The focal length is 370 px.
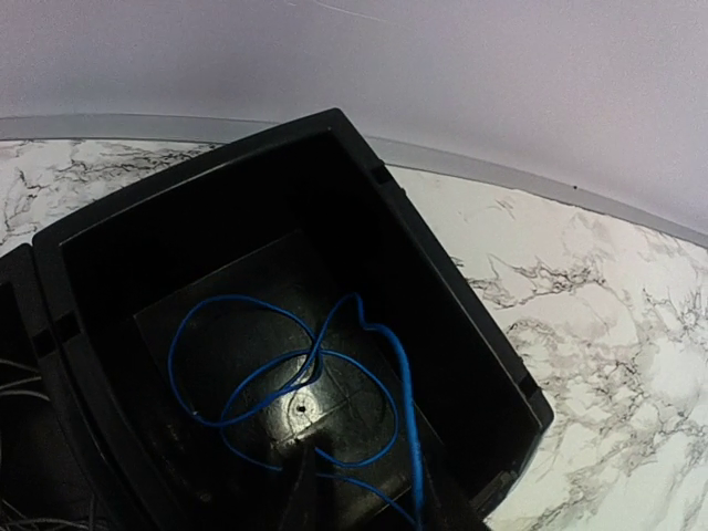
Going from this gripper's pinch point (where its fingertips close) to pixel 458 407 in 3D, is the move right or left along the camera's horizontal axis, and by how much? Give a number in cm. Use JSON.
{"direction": "right", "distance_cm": 4.0}

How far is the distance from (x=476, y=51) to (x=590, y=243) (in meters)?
0.181

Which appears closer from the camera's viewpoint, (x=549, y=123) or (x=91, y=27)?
(x=91, y=27)

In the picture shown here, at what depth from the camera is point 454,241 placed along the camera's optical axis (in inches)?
8.93

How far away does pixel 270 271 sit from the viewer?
184 mm

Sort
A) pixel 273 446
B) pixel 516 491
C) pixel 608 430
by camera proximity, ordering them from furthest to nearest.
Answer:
pixel 608 430 > pixel 516 491 > pixel 273 446

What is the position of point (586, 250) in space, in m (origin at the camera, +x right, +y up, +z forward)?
(0.182, 0.018, 0.264)

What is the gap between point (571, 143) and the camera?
25.3cm

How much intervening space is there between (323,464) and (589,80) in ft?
0.905

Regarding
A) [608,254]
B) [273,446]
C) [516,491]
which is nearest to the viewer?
[273,446]

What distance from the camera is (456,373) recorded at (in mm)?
137

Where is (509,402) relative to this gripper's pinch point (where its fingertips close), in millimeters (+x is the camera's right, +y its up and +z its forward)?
(51, 8, 25)

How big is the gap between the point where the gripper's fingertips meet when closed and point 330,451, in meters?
0.076

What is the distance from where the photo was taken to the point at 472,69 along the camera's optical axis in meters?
0.196

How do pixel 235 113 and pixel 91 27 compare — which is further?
pixel 235 113

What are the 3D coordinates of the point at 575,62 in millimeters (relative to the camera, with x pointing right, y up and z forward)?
(134, 131, 181)

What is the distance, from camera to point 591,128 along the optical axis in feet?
0.771

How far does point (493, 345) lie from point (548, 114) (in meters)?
0.198

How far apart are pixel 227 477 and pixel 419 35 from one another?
243 millimetres

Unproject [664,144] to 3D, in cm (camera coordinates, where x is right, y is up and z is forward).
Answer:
(26.4, 11.2, 23.8)

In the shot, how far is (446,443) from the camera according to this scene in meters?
0.171

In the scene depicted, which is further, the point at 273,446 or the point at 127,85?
the point at 127,85

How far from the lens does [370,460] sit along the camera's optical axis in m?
0.164

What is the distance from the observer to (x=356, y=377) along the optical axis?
0.177m

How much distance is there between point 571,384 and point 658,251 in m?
0.217

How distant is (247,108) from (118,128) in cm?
9.1

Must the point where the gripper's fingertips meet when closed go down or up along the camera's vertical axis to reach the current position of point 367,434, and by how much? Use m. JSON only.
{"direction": "down", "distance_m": 0.024}
